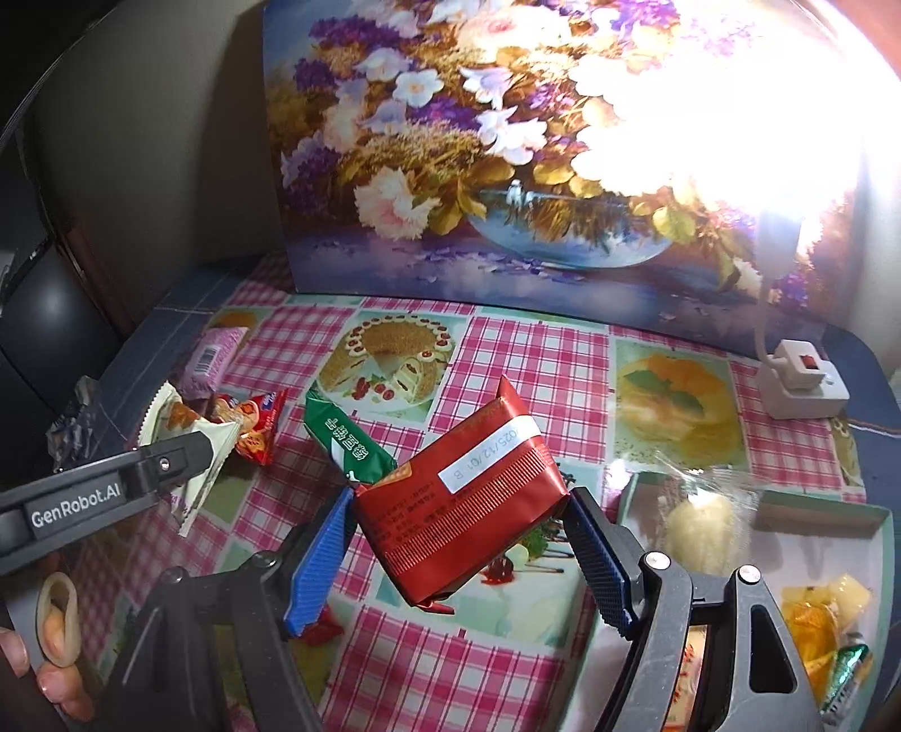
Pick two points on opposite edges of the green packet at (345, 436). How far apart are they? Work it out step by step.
Physical span: about 2.5 cm
Edge pixels: (330, 454), (357, 424)
Span in the image = sqrt((357 - 330)^2 + (454 - 424)^2) = 40 px
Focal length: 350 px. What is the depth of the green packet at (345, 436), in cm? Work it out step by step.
Distance = focal length * physical span / span in the image = 350 * 2.5 / 40 = 21.9 cm
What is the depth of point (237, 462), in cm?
24.9
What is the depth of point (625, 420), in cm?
22.7
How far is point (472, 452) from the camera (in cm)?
10.5
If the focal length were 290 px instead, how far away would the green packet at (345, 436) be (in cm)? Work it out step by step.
Distance = focal length * physical span / span in the image = 290 * 2.5 / 40 = 18.1 cm
